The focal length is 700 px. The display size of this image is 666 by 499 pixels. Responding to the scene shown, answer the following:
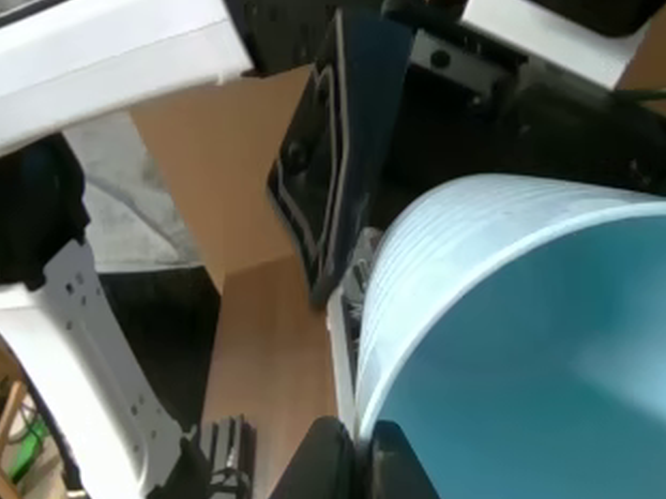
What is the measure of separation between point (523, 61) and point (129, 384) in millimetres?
381

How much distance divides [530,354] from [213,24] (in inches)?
8.15

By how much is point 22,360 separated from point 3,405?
1810 mm

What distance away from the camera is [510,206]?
0.109 meters

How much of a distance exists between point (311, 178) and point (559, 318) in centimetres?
8.2

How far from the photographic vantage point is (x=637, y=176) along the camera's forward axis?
206mm

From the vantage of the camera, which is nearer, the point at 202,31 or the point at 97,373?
the point at 202,31

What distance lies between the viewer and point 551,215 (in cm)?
9.2

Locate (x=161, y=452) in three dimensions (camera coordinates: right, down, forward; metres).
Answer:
(-0.125, 0.148, 0.524)

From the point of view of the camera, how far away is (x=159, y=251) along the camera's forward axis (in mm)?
1088

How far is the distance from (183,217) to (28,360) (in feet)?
1.921

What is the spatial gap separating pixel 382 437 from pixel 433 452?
0.059 metres

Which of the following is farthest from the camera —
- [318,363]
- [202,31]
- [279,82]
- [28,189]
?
[279,82]

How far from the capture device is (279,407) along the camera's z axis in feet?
2.596

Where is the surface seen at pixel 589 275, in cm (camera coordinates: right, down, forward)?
(5.4, 0.5, 14.6)

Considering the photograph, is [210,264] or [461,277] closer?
[461,277]

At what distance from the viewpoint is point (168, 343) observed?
3.614 ft

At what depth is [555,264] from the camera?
15.0 centimetres

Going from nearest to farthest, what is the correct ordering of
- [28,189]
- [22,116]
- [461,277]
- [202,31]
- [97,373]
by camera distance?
[461,277]
[202,31]
[22,116]
[28,189]
[97,373]

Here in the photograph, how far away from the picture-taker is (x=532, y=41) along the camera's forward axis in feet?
0.667

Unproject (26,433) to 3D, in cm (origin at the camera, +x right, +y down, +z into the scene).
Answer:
(-92.6, 55.4, 216.9)

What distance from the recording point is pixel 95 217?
104.7 cm

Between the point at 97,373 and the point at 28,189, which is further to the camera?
the point at 97,373
